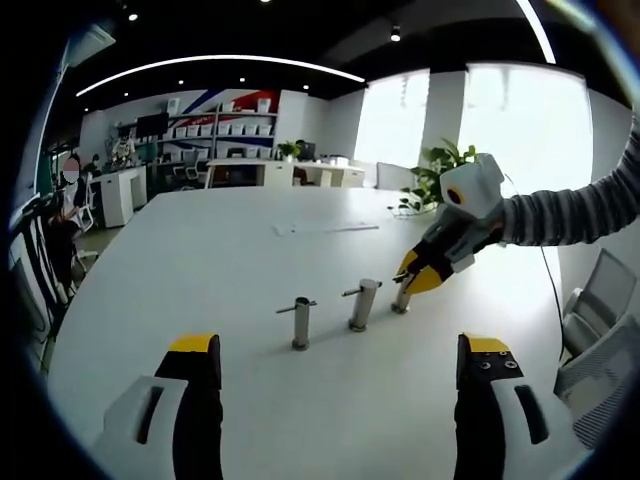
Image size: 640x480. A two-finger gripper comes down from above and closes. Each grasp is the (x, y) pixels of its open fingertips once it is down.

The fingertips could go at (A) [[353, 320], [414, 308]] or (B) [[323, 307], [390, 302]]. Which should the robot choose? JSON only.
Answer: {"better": "B", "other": "slips"}

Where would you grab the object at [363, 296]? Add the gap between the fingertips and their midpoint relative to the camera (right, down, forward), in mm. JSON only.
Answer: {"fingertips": [[327, 310], [387, 302]], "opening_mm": 75, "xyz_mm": [29, 69, 229]}

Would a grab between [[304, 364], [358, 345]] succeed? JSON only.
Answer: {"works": false, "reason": "misses"}

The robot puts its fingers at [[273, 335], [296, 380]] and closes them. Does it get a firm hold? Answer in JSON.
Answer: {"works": false, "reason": "misses"}

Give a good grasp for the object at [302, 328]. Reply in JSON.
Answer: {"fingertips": [[286, 308], [316, 343]]}

